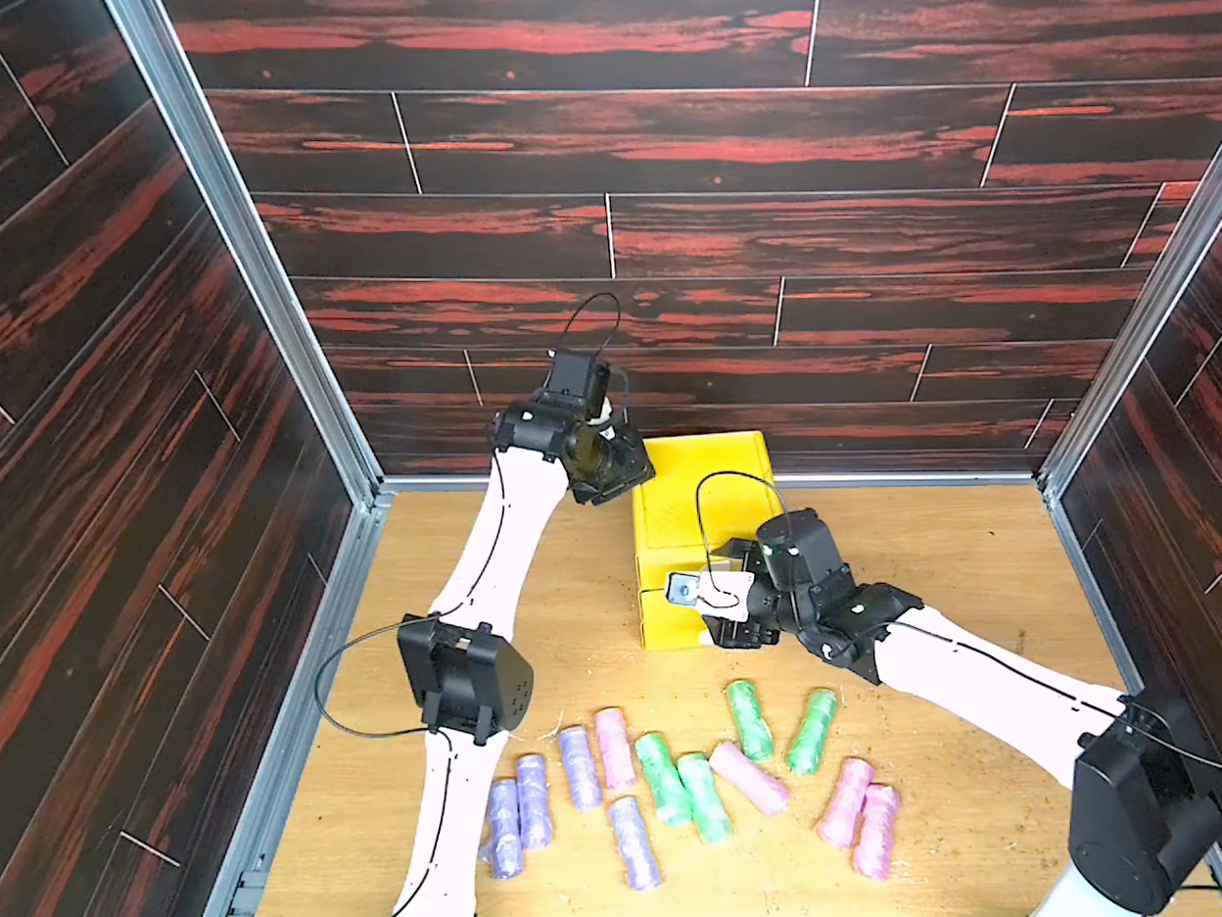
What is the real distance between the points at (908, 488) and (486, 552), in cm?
81.6
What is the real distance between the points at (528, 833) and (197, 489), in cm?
56.1
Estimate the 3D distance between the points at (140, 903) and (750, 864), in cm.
65.3
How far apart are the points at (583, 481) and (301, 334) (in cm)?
52.1
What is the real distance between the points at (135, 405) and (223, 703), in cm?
36.8
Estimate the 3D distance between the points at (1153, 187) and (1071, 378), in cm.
28.5
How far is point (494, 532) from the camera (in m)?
0.638
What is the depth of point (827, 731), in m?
0.935
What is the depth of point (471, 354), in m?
1.056
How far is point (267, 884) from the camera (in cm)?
83.5
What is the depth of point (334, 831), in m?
0.873
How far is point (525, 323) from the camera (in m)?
1.010
